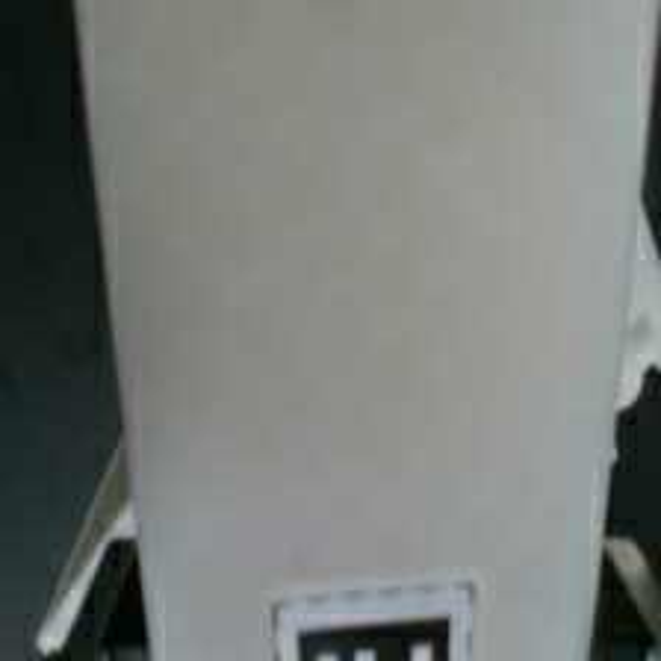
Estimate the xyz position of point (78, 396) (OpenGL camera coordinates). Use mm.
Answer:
(-125, -20, -228)

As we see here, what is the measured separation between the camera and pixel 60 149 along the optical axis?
20.6cm

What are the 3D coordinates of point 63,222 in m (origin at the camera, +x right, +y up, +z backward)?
(-0.123, 0.026, -0.212)

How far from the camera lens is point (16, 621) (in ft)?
0.82

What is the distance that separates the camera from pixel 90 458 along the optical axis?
23.4cm

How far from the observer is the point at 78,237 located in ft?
0.70

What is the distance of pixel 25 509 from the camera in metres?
0.24

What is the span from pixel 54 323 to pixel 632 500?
297 mm

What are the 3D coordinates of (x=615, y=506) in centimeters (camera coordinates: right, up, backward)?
(14.9, -5.4, -24.9)

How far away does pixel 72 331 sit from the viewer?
8.74 inches

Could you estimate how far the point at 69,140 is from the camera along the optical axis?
8.10 inches

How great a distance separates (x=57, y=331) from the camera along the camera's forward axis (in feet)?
0.73

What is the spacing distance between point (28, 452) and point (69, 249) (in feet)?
0.22

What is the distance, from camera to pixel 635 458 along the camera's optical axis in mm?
244

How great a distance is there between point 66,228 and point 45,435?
6.2 centimetres

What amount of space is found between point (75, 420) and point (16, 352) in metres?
0.03

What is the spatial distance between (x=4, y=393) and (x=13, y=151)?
0.223ft
